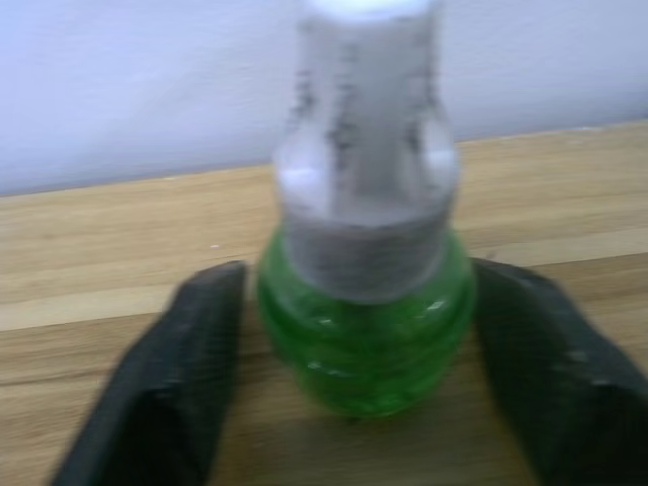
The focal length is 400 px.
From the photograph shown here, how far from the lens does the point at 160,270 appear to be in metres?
0.112

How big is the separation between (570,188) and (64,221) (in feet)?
0.528

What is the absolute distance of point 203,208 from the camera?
126 mm

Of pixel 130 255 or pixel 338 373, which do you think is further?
pixel 130 255

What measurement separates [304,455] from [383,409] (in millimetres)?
18

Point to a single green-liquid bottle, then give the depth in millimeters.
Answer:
[365,324], 67 millimeters

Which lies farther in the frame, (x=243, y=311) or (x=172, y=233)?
(x=172, y=233)

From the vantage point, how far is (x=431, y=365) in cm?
7.2

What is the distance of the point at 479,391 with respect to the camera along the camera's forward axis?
0.078m

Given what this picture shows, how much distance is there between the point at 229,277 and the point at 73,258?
6.9 centimetres

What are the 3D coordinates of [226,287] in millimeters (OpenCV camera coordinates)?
(-18, 9, 75)

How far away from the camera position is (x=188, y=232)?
120mm

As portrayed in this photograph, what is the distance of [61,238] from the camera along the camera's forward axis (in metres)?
0.124

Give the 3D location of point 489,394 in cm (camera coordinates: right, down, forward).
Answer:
(3.3, 3.0, 7.7)

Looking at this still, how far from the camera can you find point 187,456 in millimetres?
62

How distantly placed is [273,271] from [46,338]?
0.071 metres

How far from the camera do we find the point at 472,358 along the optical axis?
80 millimetres
